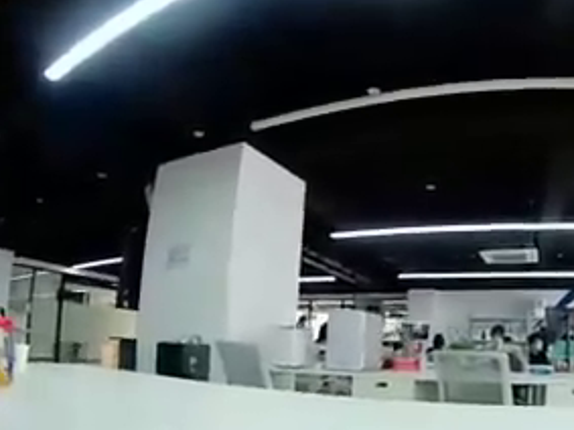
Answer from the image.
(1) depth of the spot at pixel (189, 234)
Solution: The depth is 354.8 cm.
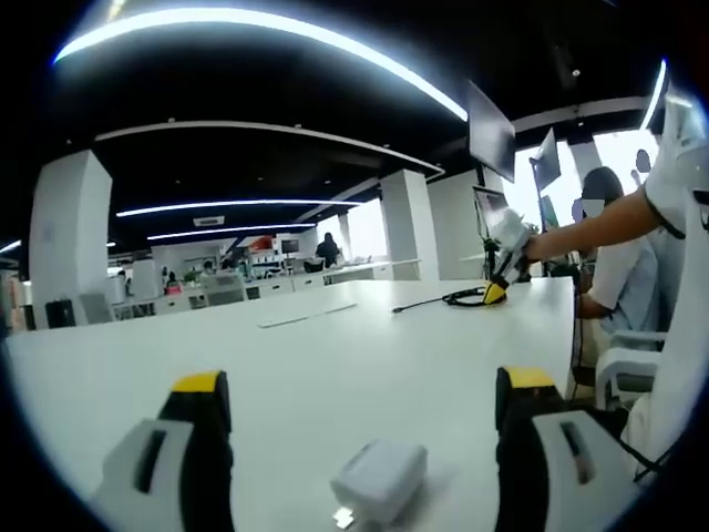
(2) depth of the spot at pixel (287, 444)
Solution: The depth is 14.4 cm.
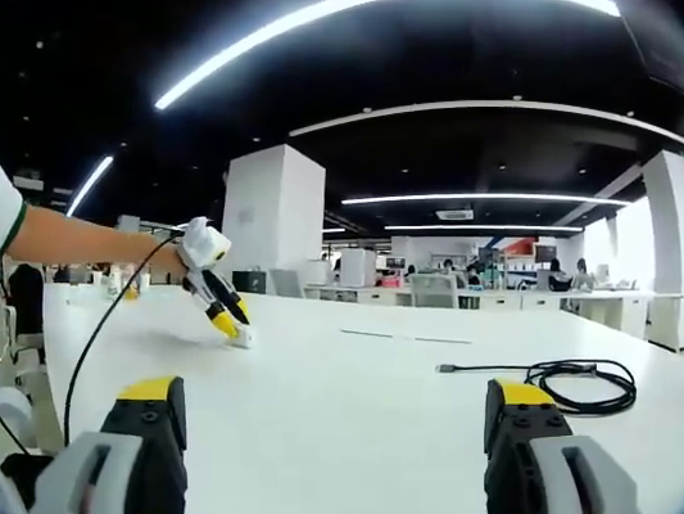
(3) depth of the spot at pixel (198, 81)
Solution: The depth is 182.3 cm.
